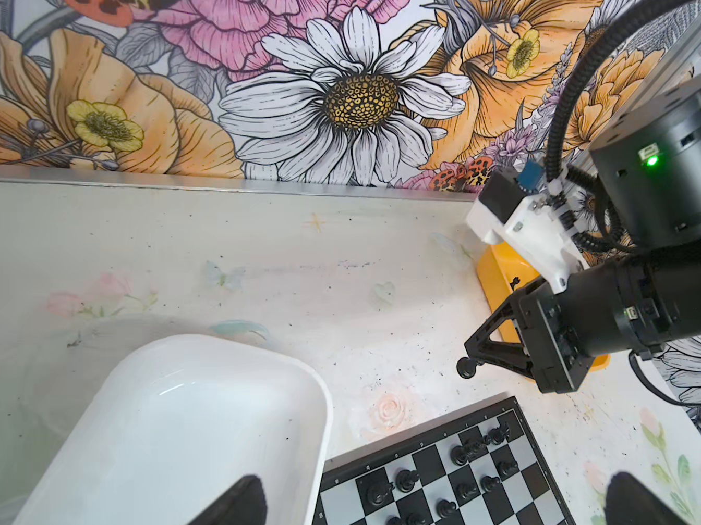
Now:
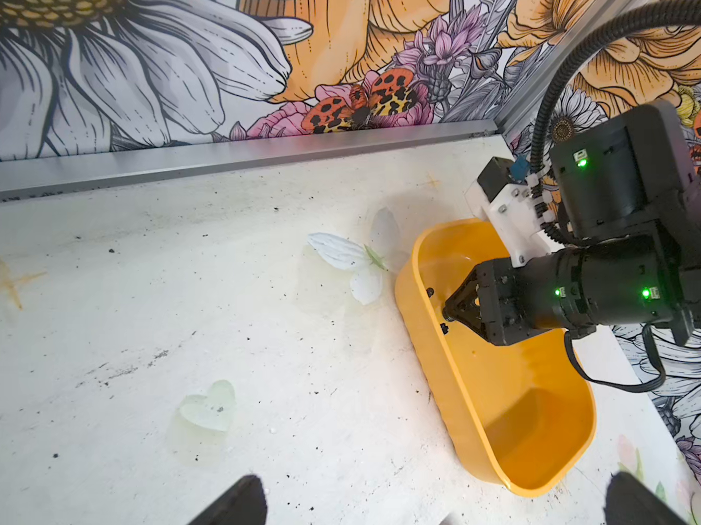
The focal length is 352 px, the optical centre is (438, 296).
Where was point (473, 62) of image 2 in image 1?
[529, 156]
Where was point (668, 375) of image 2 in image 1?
[695, 386]
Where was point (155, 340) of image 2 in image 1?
[364, 258]
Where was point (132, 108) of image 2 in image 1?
[364, 164]
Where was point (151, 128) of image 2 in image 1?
[366, 176]
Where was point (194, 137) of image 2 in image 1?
[379, 183]
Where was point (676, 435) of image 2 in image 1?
out of view
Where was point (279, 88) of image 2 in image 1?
[424, 161]
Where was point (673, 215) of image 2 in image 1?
moved
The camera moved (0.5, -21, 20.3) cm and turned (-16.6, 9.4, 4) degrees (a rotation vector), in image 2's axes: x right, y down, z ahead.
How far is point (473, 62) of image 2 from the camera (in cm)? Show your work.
In image 1: (529, 156)
Lens distortion: small, but non-square pixels can throw off triangulation
Depth ~ 45.3 cm
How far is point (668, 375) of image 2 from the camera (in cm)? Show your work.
In image 1: (695, 386)
Lens distortion: small
With the camera's turn undone = (695, 386) rotated by (16.6, -9.4, -4) degrees = (612, 264)
Disparity in y = 264 - 375 = -111 px
Pixels from centre = 264 - 296 = -32 px
Depth = (focal length * move down - pixels from centre * move ahead) / disparity = (352 * (-21) - (-32) * 20.3) / (-111) = (-7392 - (-649.6)) / (-111) = -6742.4 / (-111) = 60.7 cm
